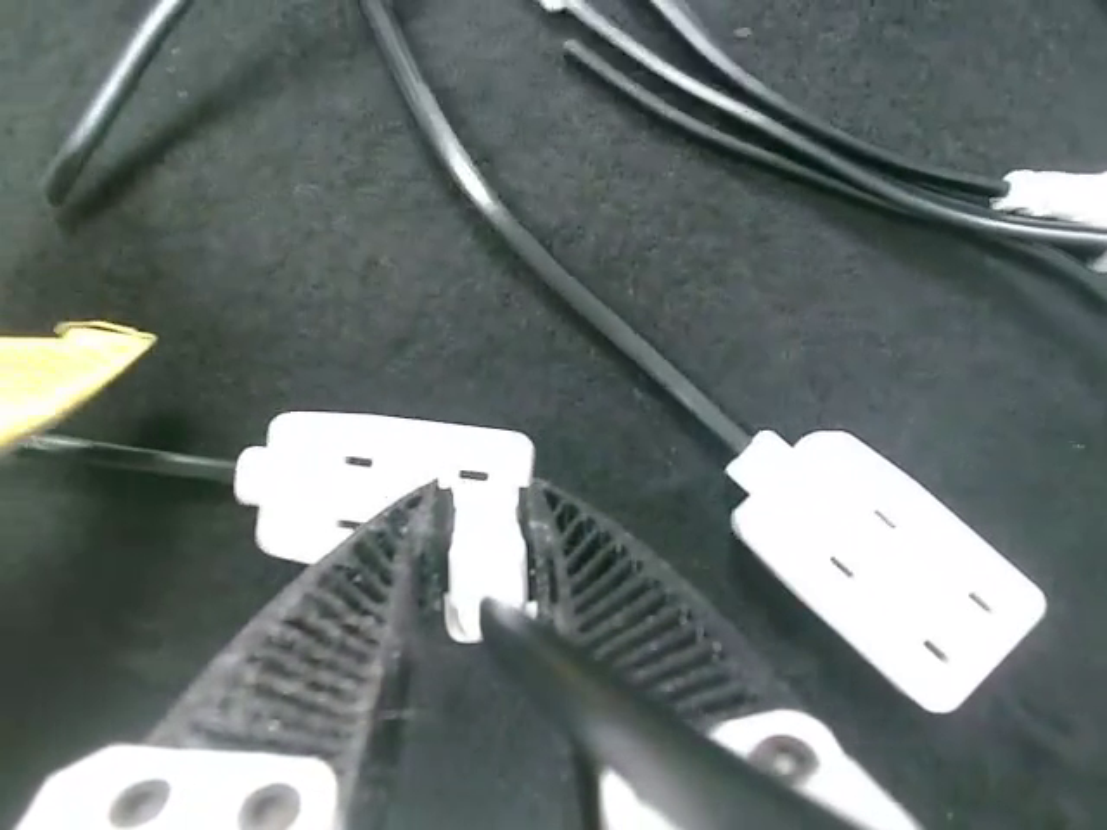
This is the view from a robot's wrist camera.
The white plug at (x=877, y=557): how wide? Give it in m. 0.030 m
Could you estimate how far the white plug at (x=877, y=557) is from the camera? Give it in m. 0.140 m
